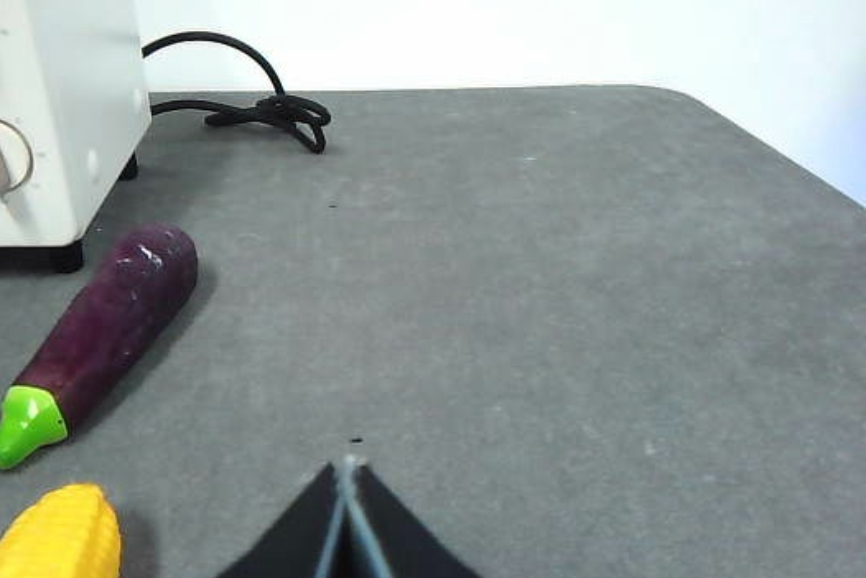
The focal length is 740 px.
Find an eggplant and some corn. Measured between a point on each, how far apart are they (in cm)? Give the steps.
Eggplant: at (144, 282), depth ≈ 35.6 cm
Corn: at (51, 570), depth ≈ 20.8 cm
Offset in the image plane ≈ 9.3 cm
Depth offset = 35.6 − 20.8 = 14.8 cm
Straight-line distance = √(offset in the image plane² + depth offset²) = √(9.3² + 14.8²) = 17.5 cm
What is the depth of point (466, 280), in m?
0.433
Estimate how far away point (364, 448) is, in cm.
31.1
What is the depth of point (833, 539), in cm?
27.5
